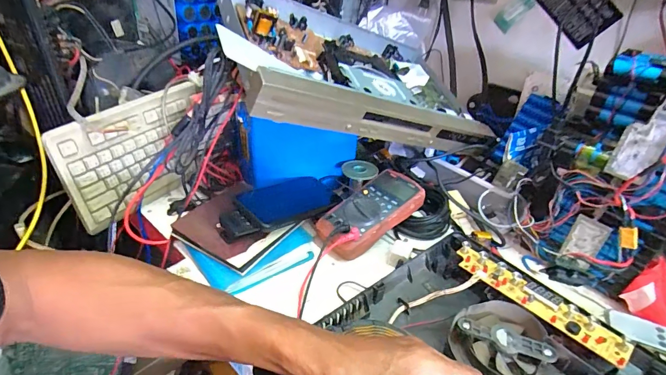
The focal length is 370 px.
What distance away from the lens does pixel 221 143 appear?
0.658 meters

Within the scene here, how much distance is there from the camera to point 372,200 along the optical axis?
1.853ft

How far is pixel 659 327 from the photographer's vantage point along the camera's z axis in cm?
46.5

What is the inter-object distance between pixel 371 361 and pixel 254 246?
250 mm

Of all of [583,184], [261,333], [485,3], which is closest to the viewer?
[261,333]

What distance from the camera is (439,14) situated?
736 millimetres

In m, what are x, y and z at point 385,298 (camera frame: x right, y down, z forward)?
(0.065, 0.136, 0.457)

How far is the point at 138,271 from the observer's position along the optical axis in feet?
1.040

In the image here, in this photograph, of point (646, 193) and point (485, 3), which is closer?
point (646, 193)

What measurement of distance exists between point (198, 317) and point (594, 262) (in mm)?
461

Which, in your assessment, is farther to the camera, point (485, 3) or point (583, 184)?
point (485, 3)

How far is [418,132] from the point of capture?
544mm

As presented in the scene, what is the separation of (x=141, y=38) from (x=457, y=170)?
696 millimetres

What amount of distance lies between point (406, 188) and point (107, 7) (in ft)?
2.125

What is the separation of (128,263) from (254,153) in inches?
13.33

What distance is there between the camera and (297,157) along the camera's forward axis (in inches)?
26.92

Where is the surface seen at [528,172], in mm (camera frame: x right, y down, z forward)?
(282, -21, 535)

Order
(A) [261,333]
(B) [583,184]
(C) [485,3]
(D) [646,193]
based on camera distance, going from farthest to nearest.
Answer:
1. (C) [485,3]
2. (B) [583,184]
3. (D) [646,193]
4. (A) [261,333]

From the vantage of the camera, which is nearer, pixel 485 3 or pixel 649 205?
pixel 649 205

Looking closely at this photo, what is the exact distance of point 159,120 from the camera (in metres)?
0.579

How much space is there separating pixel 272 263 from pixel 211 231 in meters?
0.095

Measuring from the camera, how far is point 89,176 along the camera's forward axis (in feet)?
1.649

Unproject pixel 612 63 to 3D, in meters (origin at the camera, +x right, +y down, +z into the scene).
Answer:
(0.335, -0.148, 0.444)
